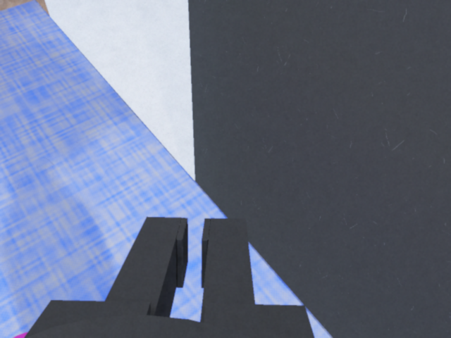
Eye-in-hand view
For the arm to point straight at the surface at [380, 112], its up/down shift in the gripper's own frame is 0.003 meters up.
Aiming the tool tip at the surface at [13, 126] without moving forward requires 0.192 meters to the left and 0.001 meters up.
The distance separating the surface at [141, 153] from the fingertips is 0.241 meters.
To line the gripper up with the surface at [380, 112], it needs to move 0.187 meters to the right.
The approach-axis offset between the TCP and the surface at [380, 112] is 0.338 meters.
Along where the gripper points, the separation between its tips and the surface at [13, 126] is 0.250 meters.
